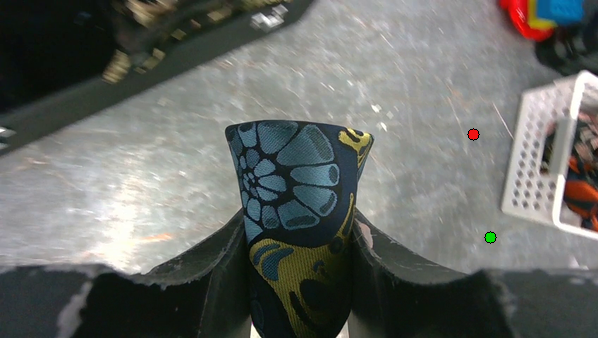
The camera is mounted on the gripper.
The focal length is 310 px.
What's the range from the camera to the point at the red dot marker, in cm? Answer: 44.2 cm or so.
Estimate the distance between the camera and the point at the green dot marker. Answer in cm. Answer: The point at the green dot marker sits about 46.0 cm away.
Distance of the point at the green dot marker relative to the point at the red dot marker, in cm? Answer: roughly 15.9 cm
